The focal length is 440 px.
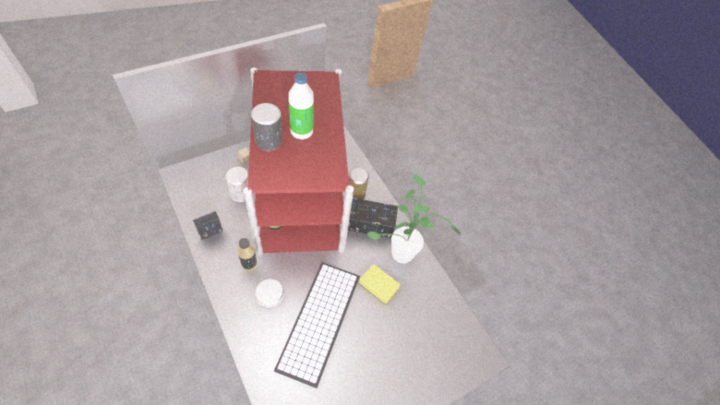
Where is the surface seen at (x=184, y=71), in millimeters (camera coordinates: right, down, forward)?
(-575, -428, 1455)

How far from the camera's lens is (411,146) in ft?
8.73

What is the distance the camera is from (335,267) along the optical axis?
55.21 inches

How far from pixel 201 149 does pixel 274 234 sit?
56.9cm

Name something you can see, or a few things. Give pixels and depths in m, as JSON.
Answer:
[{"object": "box", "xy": [208, 225], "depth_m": 1.379}, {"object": "bottle", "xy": [301, 107], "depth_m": 1.146}, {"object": "sponge", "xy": [379, 284], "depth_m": 1.359}, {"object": "can", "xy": [270, 293], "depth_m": 1.309}]

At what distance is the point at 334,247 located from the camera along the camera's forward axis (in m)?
1.44

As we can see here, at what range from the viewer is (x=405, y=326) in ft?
4.37

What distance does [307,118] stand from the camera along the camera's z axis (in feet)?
3.90

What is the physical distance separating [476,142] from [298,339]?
74.06 inches

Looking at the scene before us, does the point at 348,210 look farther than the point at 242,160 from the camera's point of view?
No

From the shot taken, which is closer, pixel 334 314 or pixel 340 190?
pixel 340 190

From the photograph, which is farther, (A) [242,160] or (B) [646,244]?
(B) [646,244]

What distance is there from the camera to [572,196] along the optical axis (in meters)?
2.57

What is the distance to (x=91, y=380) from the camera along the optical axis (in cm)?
178.2

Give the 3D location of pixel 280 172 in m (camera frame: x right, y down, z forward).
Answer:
(-0.211, -0.080, 1.173)

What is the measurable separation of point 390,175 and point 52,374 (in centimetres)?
181.2

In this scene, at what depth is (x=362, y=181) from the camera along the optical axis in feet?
4.81

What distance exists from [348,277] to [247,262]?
0.31 metres
